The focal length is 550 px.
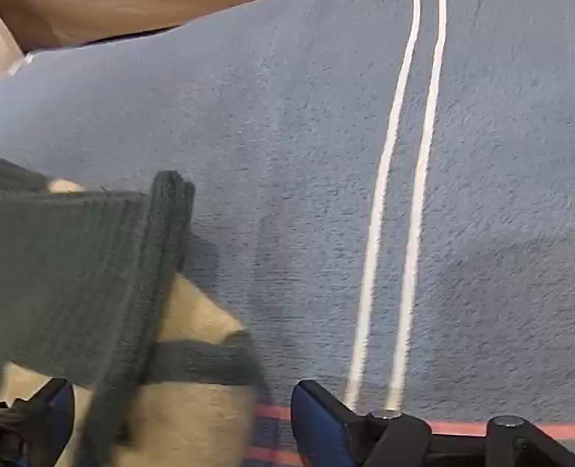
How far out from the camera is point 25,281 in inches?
7.23

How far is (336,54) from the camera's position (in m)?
0.211

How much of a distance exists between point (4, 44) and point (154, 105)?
912mm

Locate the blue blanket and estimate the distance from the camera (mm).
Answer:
[558, 138], 154 mm

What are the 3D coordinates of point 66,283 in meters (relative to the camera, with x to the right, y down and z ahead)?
(-0.075, 0.017, 0.176)

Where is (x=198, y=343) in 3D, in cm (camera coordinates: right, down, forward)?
(-2.6, 3.2, 15.7)

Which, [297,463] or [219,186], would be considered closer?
[297,463]

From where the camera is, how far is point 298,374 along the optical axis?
15.4 cm

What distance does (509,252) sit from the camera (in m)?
0.146

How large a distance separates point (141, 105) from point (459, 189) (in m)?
0.151

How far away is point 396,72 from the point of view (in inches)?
7.61

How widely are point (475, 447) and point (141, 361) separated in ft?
0.329

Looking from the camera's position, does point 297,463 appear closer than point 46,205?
Yes

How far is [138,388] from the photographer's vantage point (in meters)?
0.149

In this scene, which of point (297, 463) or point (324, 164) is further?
point (324, 164)

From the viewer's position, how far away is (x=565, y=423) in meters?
0.120

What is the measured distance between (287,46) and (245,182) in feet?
0.233

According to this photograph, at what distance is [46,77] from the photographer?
0.973ft
